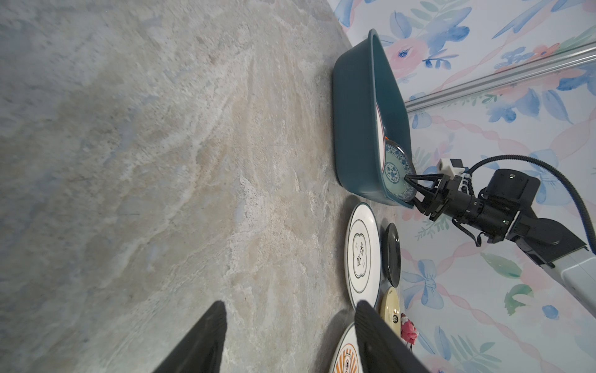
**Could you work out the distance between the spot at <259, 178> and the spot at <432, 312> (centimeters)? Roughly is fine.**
77cm

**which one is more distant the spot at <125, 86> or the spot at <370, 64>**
the spot at <370, 64>

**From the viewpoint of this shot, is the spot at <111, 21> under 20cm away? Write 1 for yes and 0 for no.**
1

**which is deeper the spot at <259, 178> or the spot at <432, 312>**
the spot at <432, 312>

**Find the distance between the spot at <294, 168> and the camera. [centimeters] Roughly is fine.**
24cm

